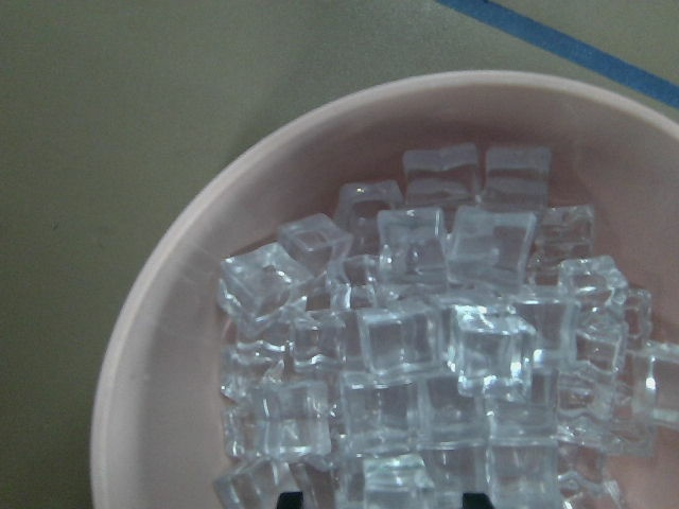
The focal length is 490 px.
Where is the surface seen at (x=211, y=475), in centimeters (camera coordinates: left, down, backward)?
(4.6, 8.0, -17.5)

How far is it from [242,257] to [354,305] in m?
0.042

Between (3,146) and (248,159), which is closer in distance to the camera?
(248,159)

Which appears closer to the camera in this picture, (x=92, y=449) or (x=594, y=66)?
(x=92, y=449)

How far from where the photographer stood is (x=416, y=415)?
0.167 m

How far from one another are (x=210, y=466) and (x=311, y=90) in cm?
15.8

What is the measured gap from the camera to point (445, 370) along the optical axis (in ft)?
0.541

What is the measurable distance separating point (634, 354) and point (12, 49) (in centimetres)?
27.8

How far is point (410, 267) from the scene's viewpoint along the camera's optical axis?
0.159 metres

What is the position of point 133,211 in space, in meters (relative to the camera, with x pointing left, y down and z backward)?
(0.091, -0.018, -0.216)

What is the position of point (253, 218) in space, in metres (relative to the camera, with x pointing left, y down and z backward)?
(0.028, -0.011, -0.155)

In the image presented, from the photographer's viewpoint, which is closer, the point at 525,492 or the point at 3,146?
the point at 525,492

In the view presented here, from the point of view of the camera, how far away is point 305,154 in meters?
0.135

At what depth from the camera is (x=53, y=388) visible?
0.713ft

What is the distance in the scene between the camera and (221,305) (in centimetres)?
16.8

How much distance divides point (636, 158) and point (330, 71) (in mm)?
129

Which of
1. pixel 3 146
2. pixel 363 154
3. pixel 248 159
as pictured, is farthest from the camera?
pixel 3 146

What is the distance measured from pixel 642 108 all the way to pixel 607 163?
0.085 ft

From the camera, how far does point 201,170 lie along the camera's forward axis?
216mm

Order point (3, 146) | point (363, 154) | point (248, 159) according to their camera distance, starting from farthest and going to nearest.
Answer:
point (3, 146), point (363, 154), point (248, 159)

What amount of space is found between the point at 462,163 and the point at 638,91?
0.126 m

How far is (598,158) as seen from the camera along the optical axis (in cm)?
15.0

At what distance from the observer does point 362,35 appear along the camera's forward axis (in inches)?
8.55
